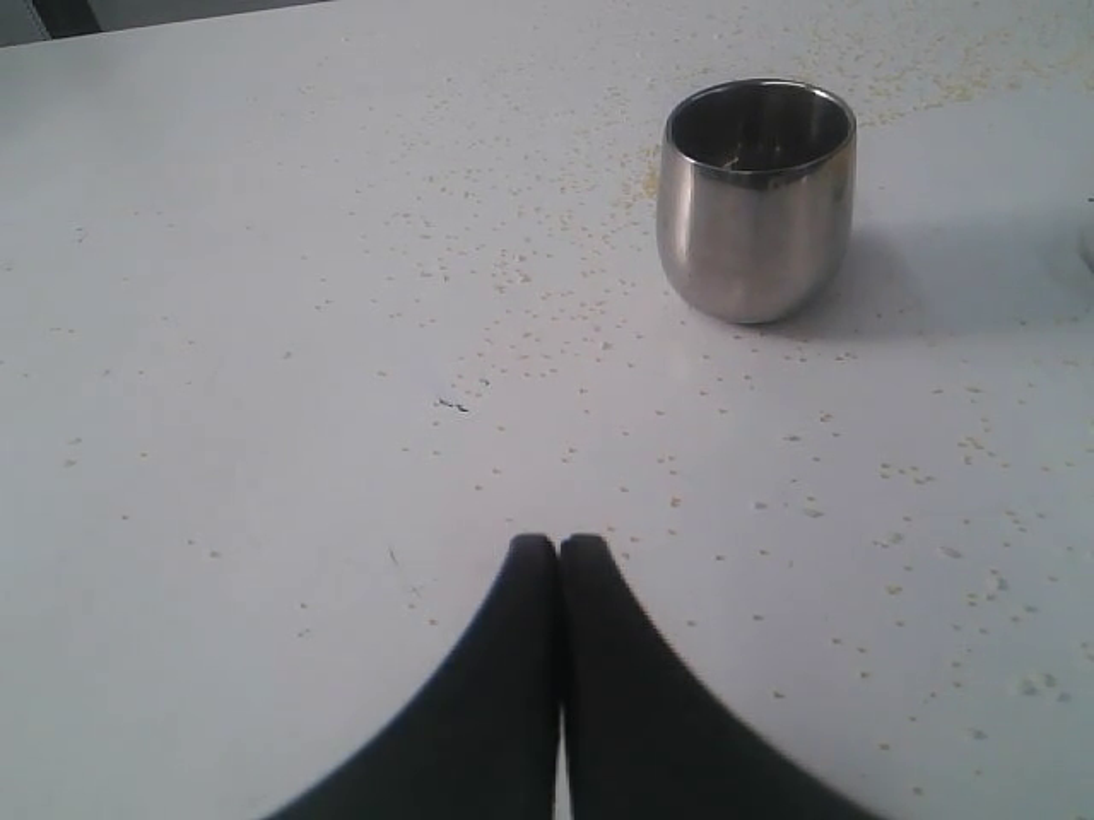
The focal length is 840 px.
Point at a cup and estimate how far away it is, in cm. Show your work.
Position in the image: (758, 152)
Endpoints: (748, 321), (761, 79)
Apparent span = √((761 - 748)² + (321 - 79)²) = 242 px
Physical span ≈ 9.3 cm
Depth = focal length × physical span / apparent span = 840 × 9.3 / 242 = 32.3 cm
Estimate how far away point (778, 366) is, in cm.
32.3
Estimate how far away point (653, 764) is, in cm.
6.5
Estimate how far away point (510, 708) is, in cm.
7.5
